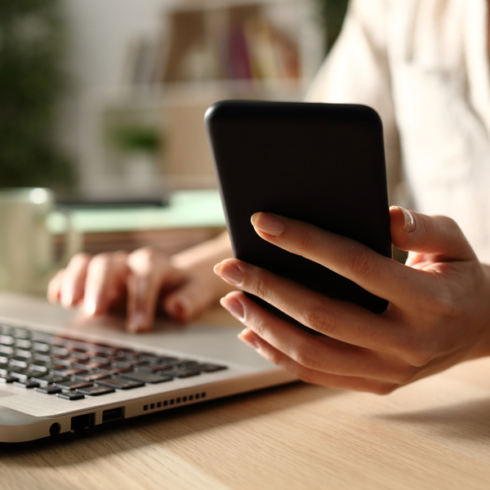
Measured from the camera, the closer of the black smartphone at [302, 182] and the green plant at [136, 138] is the black smartphone.
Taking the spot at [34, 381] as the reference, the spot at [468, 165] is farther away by 24.4 centimeters.
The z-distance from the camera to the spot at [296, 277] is 40.7 centimeters.
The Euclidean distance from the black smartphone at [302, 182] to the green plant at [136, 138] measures 182.1 centimeters.
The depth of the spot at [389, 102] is 73.7 centimeters.
